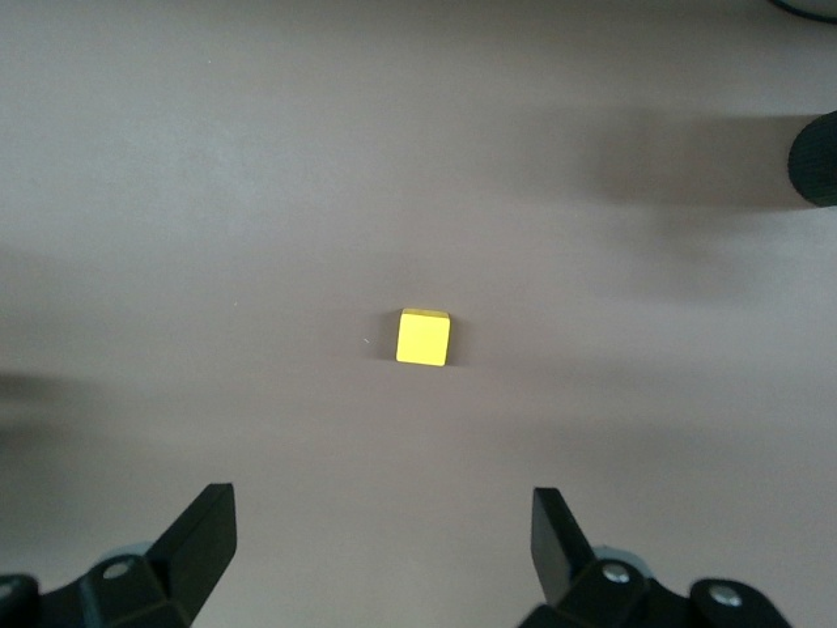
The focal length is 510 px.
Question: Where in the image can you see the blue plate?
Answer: not found

